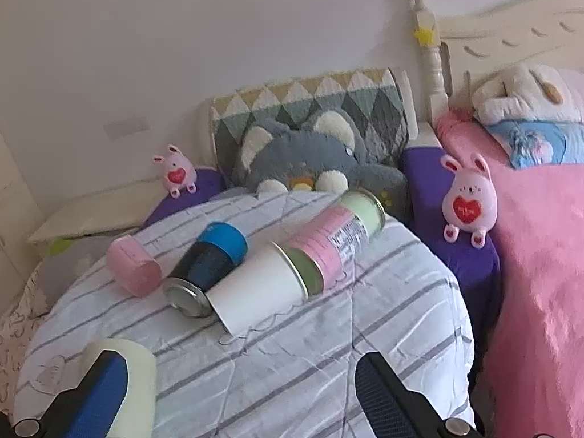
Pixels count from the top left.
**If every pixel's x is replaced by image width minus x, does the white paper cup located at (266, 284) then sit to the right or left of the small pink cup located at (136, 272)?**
left

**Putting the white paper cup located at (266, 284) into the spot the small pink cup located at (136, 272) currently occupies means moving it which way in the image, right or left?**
left

